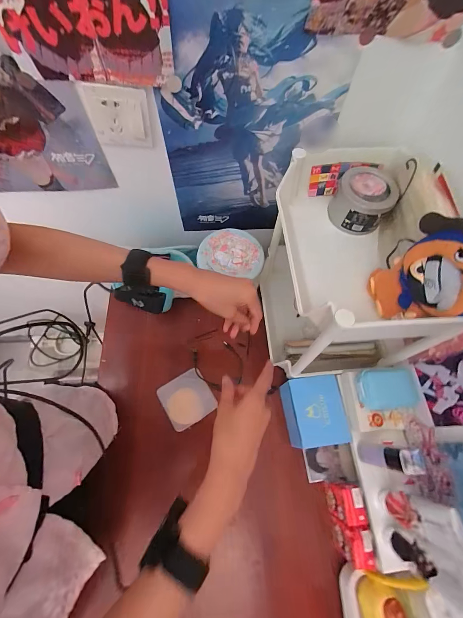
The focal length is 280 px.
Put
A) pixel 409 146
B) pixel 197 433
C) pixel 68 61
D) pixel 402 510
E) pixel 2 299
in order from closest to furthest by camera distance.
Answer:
pixel 68 61 < pixel 402 510 < pixel 409 146 < pixel 197 433 < pixel 2 299

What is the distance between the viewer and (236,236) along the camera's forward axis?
56.3 cm

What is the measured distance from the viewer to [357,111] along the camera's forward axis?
42.9cm

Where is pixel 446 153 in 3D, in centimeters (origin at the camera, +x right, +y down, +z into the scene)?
(34.9, -25.1, 45.1)

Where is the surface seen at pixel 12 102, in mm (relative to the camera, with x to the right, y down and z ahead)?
(-312, -293, 396)

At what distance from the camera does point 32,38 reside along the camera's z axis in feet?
1.097

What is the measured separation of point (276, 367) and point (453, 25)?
0.561m

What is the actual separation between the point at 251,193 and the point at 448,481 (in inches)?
22.37

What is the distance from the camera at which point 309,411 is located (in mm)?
495

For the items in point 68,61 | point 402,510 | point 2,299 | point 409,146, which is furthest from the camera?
point 2,299

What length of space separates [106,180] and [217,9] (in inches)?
12.81

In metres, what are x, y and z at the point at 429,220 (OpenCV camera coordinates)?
(0.232, -0.103, 0.325)

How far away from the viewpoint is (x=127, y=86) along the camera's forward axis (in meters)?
0.385

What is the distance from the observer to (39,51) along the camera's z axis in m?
0.346

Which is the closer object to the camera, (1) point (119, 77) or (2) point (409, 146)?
(1) point (119, 77)

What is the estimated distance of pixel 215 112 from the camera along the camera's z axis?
0.424 metres

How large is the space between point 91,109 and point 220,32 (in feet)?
0.690

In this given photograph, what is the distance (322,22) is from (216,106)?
160 millimetres

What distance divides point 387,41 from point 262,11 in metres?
0.166

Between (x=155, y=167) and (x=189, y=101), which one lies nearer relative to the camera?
(x=189, y=101)

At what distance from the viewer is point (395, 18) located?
0.330 m

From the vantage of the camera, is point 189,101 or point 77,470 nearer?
point 77,470

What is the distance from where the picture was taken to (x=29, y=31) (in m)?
0.329
